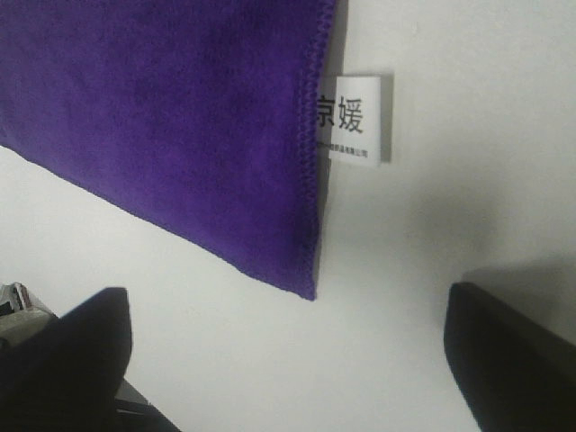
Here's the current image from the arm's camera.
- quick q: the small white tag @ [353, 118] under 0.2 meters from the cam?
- Yes.
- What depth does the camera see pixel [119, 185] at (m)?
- 0.205 meters from the camera.
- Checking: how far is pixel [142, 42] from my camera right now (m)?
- Approximately 0.166 meters.
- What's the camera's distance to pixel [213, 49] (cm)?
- Close to 14.6 centimeters.
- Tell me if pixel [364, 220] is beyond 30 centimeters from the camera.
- No.
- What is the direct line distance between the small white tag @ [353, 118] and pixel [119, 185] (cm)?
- My estimate is 12.6 centimeters.
